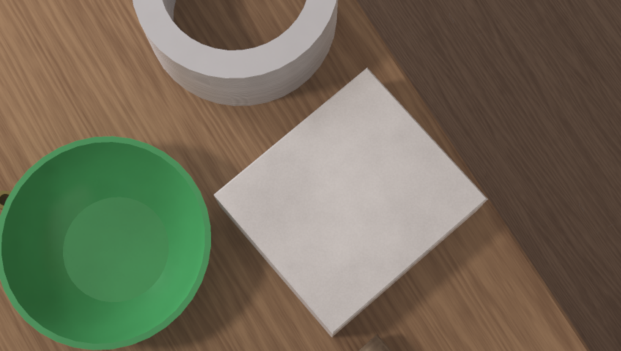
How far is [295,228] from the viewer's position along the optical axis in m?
0.47

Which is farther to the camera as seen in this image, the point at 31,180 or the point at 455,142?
the point at 455,142

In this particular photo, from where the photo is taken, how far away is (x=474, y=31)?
1392 mm

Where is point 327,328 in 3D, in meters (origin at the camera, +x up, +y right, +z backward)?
(-0.074, 0.008, -0.458)

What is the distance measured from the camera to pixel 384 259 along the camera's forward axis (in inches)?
18.17

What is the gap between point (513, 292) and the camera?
0.49 metres

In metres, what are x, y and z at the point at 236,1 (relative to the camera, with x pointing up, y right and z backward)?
(0.096, -0.041, -0.526)

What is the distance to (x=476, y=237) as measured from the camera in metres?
0.50

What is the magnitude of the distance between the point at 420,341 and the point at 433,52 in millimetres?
946

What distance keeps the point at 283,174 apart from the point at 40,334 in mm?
151

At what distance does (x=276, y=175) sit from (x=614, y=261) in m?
0.96

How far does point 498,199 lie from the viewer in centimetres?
133.8

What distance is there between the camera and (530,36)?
1.39 meters

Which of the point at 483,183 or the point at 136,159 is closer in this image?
the point at 136,159

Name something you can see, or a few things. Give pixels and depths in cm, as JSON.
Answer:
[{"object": "bowl", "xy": [103, 243], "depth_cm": 49.4}]

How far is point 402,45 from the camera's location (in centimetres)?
138.8

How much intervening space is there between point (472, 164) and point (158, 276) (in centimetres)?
91.6
